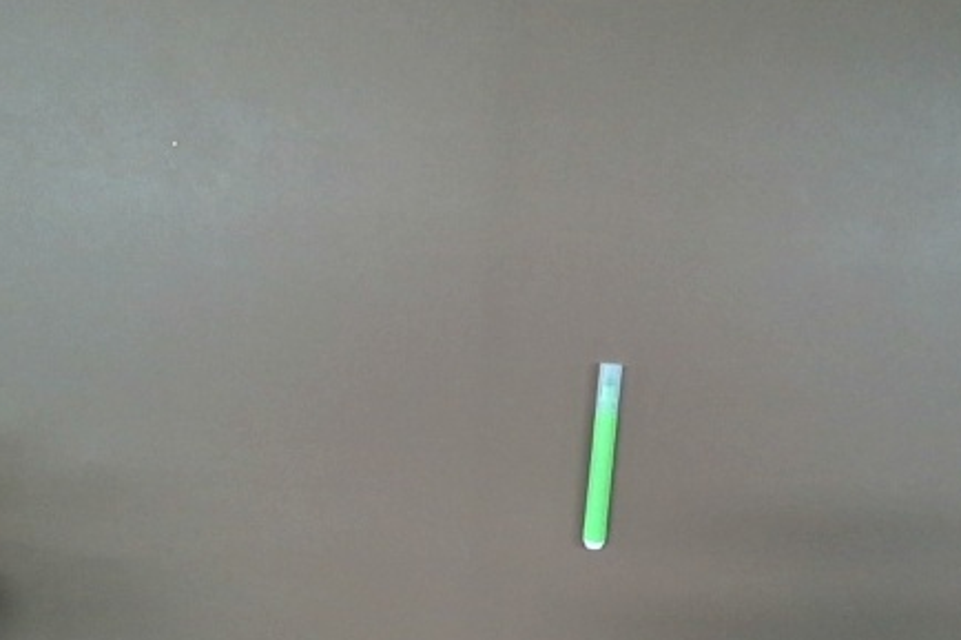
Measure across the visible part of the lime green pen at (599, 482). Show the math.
Physical size ≈ 13.0 cm
Edge pixels: (593, 548), (611, 363)
Size in the image = sqrt((611 - 593)^2 + (548 - 363)^2) = 186 px
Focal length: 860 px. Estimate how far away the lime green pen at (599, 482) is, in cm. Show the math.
Distance = focal length * physical size / size in the image = 860 * 13.0 / 186 = 60.1 cm
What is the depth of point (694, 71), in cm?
55.3
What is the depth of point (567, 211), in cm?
57.0
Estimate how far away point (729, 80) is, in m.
0.55
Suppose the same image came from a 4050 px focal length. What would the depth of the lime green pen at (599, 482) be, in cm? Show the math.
Distance = focal length * physical size / size in the image = 4050 * 13.0 / 186 = 283.1 cm
